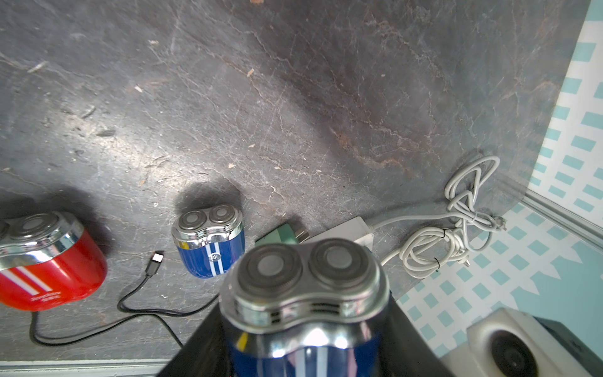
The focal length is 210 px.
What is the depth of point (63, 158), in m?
0.133
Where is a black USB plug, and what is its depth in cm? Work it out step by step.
Position in the image: (153, 264)
Edges: (149, 276), (160, 251)
Size in pixels = √((160 - 149)² + (276 - 251)²) = 27 px
Actual size ≈ 2.6 cm
Depth = focal length × actual size / size in pixels = 210 × 2.6 / 27 = 20.2 cm
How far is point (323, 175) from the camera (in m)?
0.230
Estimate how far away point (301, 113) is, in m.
0.181
